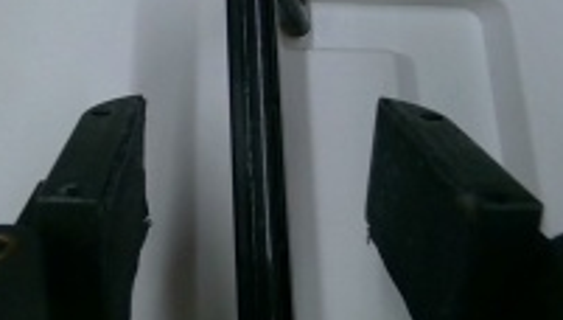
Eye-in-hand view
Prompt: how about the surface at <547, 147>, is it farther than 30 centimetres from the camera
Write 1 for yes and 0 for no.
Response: 0

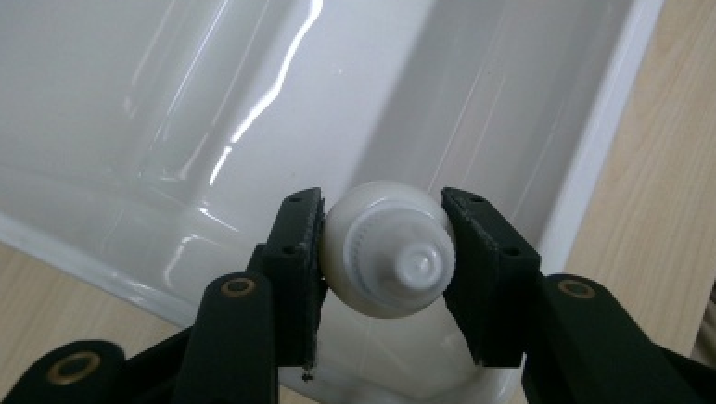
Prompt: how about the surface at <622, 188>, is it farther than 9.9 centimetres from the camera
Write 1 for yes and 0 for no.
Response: 1

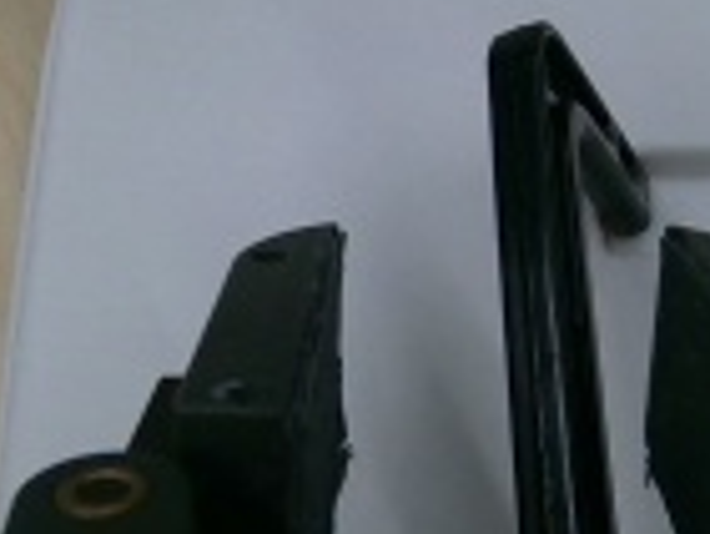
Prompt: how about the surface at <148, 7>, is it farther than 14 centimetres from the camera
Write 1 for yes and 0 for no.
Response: 1

